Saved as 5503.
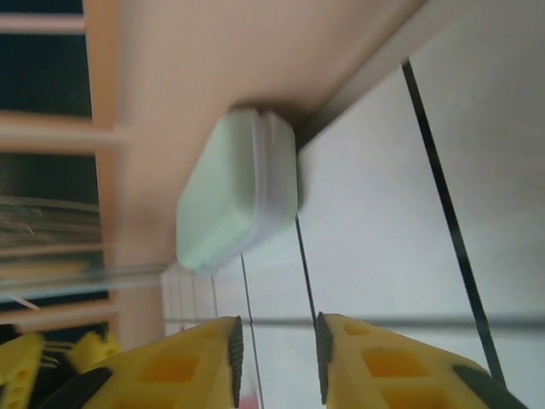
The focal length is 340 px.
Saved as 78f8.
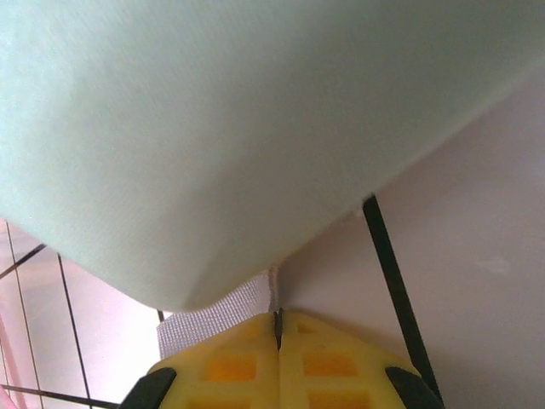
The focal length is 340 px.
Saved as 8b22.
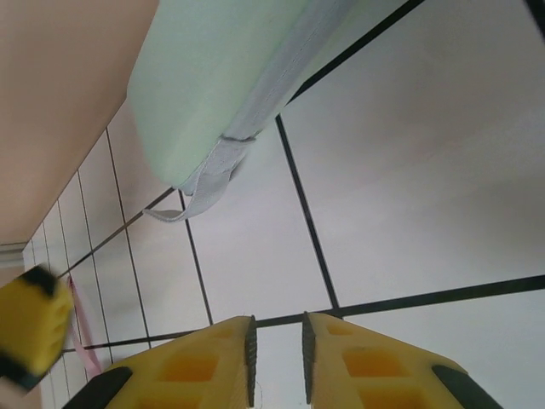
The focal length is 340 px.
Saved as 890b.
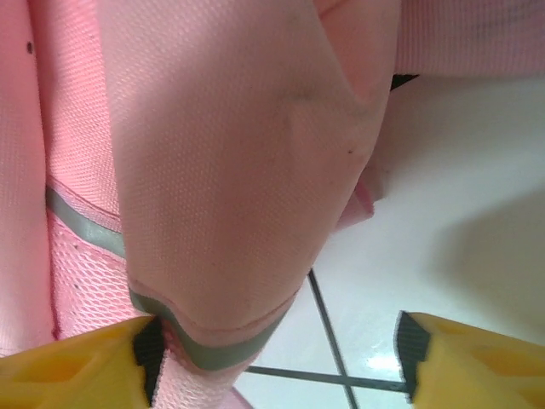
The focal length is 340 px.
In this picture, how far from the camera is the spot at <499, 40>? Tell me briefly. Estimated at 83 millimeters.
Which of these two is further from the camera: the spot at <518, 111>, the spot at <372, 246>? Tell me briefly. The spot at <372, 246> is farther.
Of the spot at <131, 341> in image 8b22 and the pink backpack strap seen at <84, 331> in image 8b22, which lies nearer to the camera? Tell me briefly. The spot at <131, 341> in image 8b22, by the look of it.
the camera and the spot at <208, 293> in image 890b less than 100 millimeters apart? Yes.
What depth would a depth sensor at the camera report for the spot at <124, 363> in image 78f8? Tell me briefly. Around 162 millimeters.
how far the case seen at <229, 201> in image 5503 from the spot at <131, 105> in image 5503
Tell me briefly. About 75 millimeters apart.
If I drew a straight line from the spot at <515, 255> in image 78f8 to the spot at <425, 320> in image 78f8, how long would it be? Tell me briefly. Best guess: 22 millimeters.
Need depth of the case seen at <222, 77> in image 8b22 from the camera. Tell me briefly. 124 millimeters or so.
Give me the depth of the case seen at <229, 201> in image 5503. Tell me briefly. Approximately 189 millimeters.
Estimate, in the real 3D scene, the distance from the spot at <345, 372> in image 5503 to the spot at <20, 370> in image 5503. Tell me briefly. roughly 304 millimeters
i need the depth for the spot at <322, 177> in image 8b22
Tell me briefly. I'd say 149 millimeters.
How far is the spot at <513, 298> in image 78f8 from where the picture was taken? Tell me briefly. I'd say 62 millimeters.
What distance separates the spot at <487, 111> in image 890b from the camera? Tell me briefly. It's about 88 millimeters away.
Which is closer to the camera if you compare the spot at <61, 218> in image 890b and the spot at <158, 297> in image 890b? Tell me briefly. The nearer one is the spot at <158, 297> in image 890b.
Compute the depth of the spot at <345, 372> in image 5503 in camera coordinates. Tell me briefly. The spot at <345, 372> in image 5503 sits about 60 millimeters away.
